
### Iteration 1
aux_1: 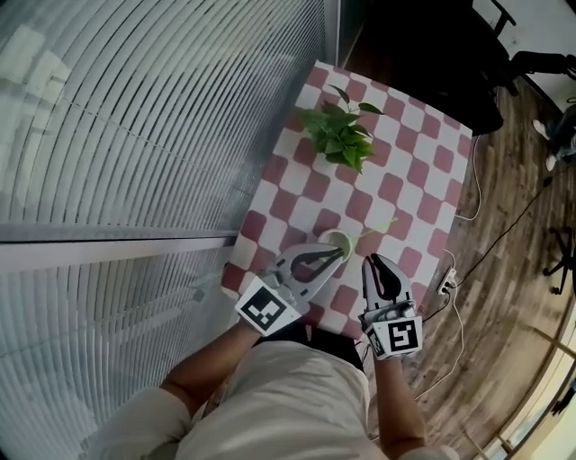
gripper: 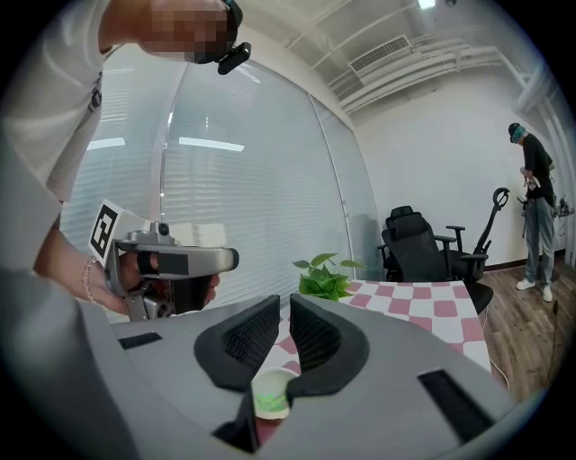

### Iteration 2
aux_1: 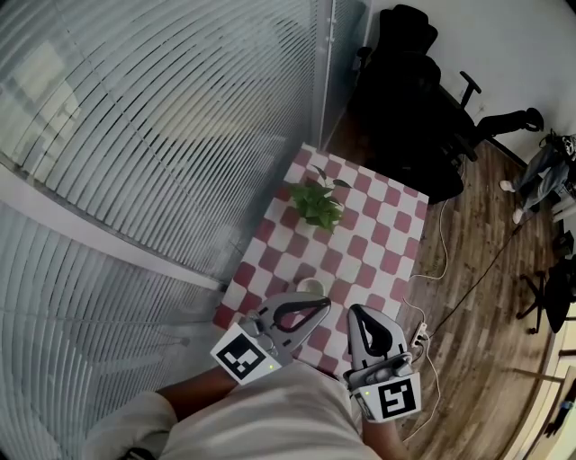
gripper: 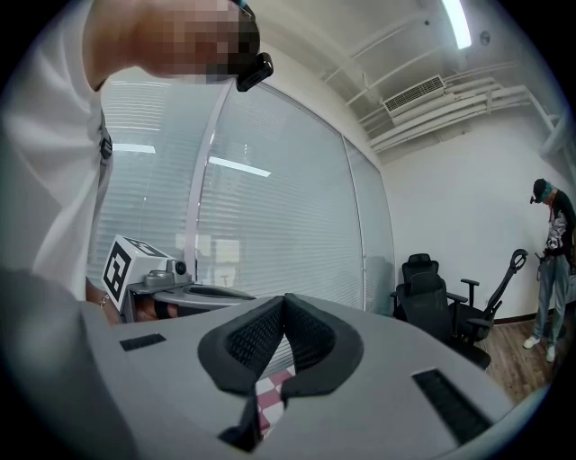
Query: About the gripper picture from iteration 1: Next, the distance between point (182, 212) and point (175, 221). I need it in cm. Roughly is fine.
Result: 3
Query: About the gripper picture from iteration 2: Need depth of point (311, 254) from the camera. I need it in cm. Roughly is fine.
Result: 65
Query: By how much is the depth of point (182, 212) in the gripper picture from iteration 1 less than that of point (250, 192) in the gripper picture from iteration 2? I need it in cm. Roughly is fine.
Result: 16
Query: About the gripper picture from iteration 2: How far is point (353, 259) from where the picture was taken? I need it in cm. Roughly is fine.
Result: 87
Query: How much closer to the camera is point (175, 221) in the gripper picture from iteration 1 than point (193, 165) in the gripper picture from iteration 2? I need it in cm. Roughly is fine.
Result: 6
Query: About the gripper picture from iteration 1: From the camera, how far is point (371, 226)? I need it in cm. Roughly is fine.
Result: 144
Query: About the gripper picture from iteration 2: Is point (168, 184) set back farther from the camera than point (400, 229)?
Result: No.
